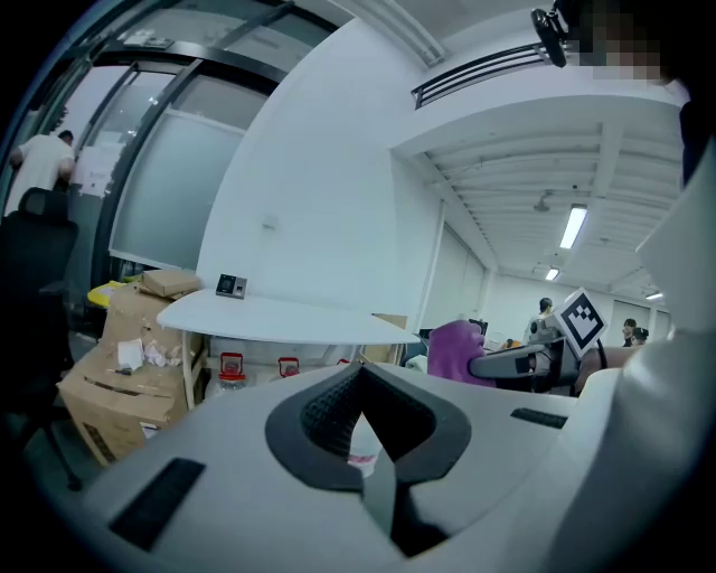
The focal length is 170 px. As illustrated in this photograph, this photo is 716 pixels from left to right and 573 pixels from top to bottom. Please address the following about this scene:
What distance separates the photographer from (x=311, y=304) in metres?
1.306

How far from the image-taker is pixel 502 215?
7.944 feet

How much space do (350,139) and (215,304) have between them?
166.4 centimetres

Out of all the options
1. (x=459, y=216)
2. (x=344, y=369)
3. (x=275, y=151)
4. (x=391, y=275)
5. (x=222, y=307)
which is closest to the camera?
(x=344, y=369)

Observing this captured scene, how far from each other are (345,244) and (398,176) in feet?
3.582

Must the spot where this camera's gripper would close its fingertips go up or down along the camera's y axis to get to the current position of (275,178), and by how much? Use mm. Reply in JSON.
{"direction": "up", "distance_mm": 791}

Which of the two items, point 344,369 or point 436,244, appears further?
point 436,244

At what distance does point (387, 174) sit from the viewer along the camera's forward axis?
1.591 metres

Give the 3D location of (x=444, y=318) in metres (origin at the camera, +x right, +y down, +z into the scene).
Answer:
(1.744, 0.697, 3.214)

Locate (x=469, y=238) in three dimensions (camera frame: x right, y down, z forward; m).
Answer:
(2.453, -1.021, 3.327)

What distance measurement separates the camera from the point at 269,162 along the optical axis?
935mm

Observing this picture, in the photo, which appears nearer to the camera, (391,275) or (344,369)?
(344,369)

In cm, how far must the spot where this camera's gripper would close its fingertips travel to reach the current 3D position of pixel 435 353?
15.2

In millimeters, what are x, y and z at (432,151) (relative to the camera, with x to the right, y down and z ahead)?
(924, -1692, 1722)

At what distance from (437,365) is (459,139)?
1970 millimetres

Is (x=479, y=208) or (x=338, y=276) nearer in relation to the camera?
(x=338, y=276)

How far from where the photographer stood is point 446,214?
2636 millimetres

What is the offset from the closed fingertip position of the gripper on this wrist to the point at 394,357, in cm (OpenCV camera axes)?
(19.8, 38.1, 83.4)

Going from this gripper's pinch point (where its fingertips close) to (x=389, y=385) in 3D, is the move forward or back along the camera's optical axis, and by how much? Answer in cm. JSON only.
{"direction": "back", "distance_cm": 3.3}

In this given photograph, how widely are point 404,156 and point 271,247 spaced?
175.1 cm

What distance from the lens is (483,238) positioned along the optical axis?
347.7 cm

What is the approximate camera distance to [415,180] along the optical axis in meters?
1.899

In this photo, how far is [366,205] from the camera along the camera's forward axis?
1.489 metres

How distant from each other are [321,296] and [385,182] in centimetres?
131.1

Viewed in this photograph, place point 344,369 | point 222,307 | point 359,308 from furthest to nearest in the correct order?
1. point 359,308
2. point 222,307
3. point 344,369

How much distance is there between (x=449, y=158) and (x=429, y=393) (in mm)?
2624

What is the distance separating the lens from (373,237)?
5.242 feet
